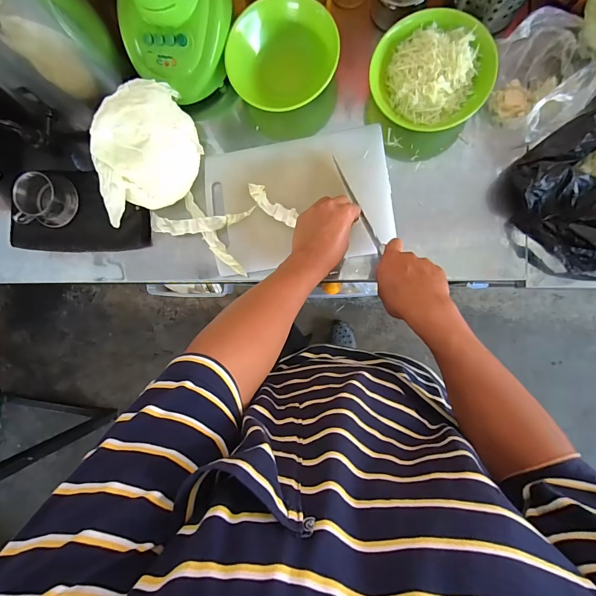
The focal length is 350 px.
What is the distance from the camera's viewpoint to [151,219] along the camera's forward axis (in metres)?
0.612

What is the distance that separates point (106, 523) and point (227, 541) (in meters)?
0.070

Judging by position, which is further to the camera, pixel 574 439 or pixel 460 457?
pixel 574 439

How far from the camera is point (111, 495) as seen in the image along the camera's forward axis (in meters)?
0.201

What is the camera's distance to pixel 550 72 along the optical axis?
1.760 ft

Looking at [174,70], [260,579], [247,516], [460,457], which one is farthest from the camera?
[174,70]

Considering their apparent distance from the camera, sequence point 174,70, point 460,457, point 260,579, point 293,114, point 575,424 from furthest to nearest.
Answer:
1. point 575,424
2. point 293,114
3. point 174,70
4. point 460,457
5. point 260,579

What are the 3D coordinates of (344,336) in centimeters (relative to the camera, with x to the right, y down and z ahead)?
(17.1, 14.8, 131.8)

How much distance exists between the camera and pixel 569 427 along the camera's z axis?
126.2cm

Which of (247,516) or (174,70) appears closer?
(247,516)

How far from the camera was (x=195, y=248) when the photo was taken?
61.6 cm

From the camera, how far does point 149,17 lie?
51.6 cm

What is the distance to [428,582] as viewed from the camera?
19.0 cm

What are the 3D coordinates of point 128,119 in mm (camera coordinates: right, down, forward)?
(-251, -262, 507)

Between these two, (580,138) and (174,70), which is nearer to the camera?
(580,138)

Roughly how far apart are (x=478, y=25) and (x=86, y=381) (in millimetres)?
1675

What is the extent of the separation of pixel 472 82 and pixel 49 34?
2.004 feet

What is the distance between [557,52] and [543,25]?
45 millimetres

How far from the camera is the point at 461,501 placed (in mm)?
247

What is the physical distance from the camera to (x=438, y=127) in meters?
0.539

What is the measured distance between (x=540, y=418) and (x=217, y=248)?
49.4 cm

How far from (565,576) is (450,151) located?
54.2 centimetres

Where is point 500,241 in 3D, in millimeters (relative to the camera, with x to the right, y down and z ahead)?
(313, -86, 556)
